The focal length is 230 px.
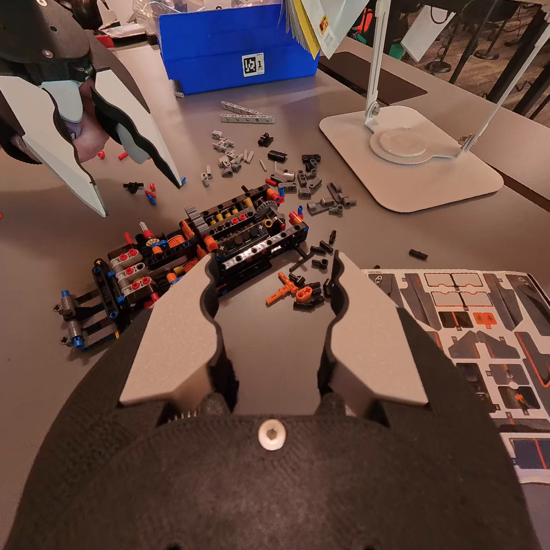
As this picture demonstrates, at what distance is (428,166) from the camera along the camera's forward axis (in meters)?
0.30

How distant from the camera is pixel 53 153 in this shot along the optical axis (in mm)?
165

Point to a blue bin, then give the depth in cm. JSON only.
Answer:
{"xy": [226, 44], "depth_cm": 38.4}

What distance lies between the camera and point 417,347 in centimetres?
7.4

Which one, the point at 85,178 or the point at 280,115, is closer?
the point at 85,178

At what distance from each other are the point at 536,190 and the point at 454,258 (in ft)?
0.55

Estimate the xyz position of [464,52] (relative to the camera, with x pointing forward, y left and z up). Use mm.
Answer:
(1087, -894, 1048)

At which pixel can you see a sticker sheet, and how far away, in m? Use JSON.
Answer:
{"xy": [476, 327], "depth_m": 0.186}

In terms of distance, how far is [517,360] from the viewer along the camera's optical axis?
17.3cm

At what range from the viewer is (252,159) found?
321 mm

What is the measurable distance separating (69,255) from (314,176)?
28.9 centimetres

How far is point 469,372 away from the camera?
0.558 ft

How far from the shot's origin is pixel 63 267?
229 millimetres

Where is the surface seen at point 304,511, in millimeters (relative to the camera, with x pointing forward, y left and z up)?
(40, -5, -41)

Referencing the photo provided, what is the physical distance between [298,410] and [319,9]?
504 millimetres

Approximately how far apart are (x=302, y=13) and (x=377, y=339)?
1.490 feet

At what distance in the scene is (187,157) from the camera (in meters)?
0.33

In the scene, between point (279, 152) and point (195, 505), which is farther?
point (279, 152)

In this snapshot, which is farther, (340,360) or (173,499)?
(340,360)
